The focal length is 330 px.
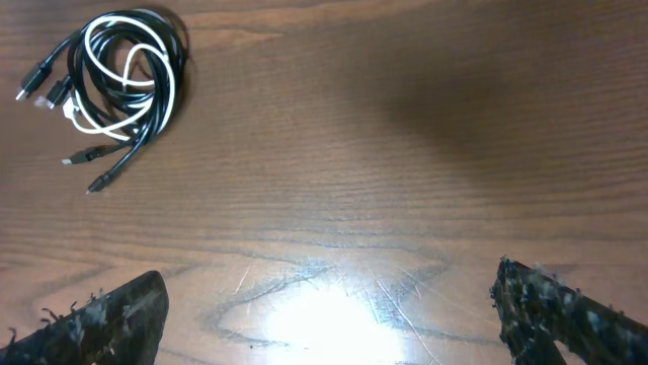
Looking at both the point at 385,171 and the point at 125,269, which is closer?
the point at 385,171

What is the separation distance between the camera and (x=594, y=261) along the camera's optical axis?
0.203 meters

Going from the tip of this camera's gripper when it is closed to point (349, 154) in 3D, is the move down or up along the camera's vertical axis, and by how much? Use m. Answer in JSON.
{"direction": "up", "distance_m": 0.054}

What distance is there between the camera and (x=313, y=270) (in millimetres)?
243

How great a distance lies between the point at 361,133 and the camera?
23.9 centimetres

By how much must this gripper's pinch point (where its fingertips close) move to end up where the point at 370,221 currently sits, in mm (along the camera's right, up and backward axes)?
(35, 6, -141)

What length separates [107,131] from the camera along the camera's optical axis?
27.0 centimetres

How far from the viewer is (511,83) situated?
8.58 inches

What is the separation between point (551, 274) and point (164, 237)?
285 millimetres

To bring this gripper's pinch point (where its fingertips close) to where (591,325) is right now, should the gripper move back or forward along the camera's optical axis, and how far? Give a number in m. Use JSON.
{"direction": "back", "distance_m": 0.035}

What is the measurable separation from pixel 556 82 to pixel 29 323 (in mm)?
474

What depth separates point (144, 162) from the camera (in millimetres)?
280

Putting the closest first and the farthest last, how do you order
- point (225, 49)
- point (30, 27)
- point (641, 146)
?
point (641, 146) < point (225, 49) < point (30, 27)

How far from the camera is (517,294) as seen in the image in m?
0.081

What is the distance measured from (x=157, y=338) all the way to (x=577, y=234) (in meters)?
0.238

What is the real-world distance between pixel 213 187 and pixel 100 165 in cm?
11.4

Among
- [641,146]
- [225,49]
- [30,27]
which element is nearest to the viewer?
[641,146]

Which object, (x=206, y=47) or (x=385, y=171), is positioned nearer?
(x=385, y=171)

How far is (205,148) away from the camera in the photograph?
26.7 cm

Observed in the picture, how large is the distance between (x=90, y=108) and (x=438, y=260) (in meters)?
0.299

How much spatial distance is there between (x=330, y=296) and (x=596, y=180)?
190 millimetres

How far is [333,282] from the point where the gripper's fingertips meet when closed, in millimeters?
150

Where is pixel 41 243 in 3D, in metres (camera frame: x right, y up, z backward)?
(-0.260, -0.058, -0.302)

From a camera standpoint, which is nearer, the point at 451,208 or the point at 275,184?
the point at 451,208

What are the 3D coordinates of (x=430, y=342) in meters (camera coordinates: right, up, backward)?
(0.075, -0.110, -0.223)

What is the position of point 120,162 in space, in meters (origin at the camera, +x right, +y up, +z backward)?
(-0.168, 0.015, -0.274)

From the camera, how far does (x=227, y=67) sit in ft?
0.871
